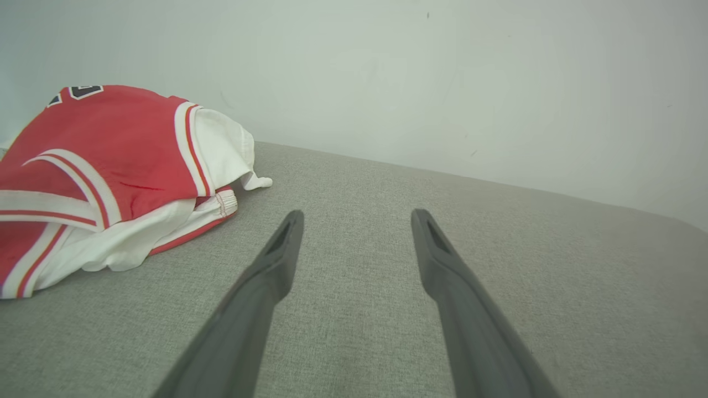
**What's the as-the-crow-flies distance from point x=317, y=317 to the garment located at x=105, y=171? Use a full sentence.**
Between point x=317, y=317 and the garment located at x=105, y=171, the distance is 20.6 centimetres.

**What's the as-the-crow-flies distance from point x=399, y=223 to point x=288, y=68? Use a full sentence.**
Between point x=399, y=223 and point x=288, y=68, the distance is 45.1 centimetres.

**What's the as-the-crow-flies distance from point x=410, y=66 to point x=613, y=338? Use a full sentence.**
Between point x=410, y=66 and point x=613, y=338, the distance is 53.4 centimetres.

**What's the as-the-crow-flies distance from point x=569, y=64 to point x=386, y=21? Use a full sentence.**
Between point x=569, y=64 and point x=386, y=21, the distance is 37.8 centimetres.

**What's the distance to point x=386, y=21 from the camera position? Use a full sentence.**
From the lens, point x=386, y=21 is about 51.0 centimetres away.

